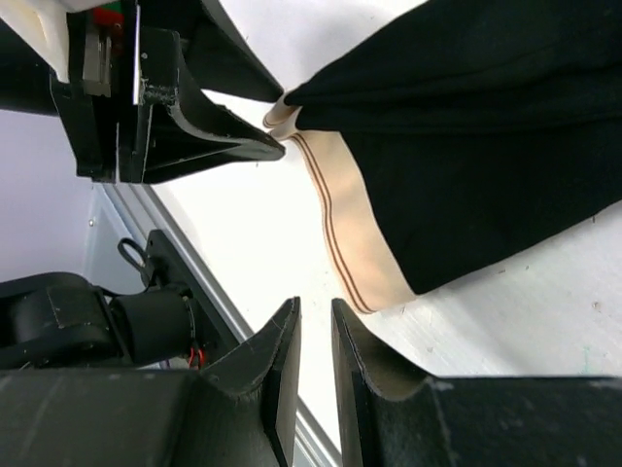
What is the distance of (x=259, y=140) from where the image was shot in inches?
7.47

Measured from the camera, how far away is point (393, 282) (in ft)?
0.629

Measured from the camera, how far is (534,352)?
0.533 feet

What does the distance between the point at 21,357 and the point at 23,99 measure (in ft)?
0.576

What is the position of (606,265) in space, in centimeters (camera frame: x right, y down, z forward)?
(10.8, 1.0, 14.2)

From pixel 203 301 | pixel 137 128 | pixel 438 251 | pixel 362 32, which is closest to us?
pixel 137 128

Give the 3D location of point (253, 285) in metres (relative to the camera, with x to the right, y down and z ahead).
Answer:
(-0.051, 0.036, 0.299)

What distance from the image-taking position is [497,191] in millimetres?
157

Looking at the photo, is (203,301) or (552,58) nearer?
(552,58)

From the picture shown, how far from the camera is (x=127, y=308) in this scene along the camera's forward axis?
302 millimetres

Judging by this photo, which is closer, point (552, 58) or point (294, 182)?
point (552, 58)

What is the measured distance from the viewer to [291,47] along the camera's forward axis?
245 millimetres

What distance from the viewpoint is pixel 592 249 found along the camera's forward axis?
14.4 centimetres

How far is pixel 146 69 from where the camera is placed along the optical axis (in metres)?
0.107

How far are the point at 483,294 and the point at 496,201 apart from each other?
0.045m

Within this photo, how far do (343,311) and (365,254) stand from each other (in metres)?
0.077

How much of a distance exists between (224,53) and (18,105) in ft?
0.275

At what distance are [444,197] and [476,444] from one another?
5.94 inches

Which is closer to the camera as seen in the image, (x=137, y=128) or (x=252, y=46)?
(x=137, y=128)

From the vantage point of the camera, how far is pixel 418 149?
0.578 feet

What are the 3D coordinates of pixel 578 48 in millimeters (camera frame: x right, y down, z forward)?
(92, -68, 133)

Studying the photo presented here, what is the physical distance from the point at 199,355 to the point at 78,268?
0.376m

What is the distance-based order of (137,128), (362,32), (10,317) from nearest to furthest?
(137,128)
(362,32)
(10,317)
